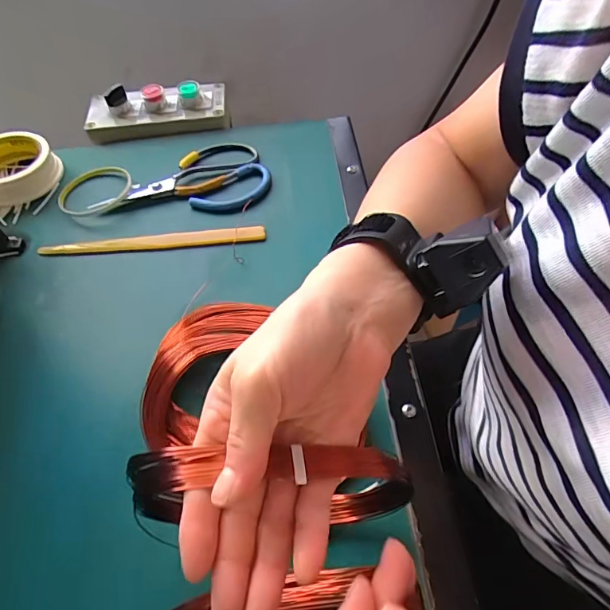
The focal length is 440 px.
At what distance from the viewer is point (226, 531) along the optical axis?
0.194 metres

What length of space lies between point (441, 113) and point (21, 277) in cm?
115.9

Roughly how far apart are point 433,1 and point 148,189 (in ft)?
2.939

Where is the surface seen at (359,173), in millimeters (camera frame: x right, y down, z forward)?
(61, -149, 502)

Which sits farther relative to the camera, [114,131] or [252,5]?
[252,5]

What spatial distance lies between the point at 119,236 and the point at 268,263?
16.1 centimetres

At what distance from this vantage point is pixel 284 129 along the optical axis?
1.759ft

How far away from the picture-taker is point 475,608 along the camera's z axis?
0.399 meters

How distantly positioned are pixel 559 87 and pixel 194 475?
0.264 metres

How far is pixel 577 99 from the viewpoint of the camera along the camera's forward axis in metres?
0.224

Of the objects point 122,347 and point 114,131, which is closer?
point 122,347

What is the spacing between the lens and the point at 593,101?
219 mm

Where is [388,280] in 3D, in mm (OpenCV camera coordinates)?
(42, -12, 226)

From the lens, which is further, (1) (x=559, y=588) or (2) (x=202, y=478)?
(1) (x=559, y=588)

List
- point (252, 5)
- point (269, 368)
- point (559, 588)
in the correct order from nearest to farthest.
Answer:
point (269, 368) → point (559, 588) → point (252, 5)

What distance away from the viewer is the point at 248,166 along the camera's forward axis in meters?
0.511

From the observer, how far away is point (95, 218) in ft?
1.552

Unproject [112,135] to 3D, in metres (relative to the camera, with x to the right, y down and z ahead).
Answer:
(-0.241, -0.212, 0.549)

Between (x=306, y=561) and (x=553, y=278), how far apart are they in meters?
0.183

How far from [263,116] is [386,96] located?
39.0 centimetres

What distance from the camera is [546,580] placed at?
0.406 m

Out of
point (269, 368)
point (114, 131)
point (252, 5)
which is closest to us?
point (269, 368)

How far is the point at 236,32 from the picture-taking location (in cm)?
89.4
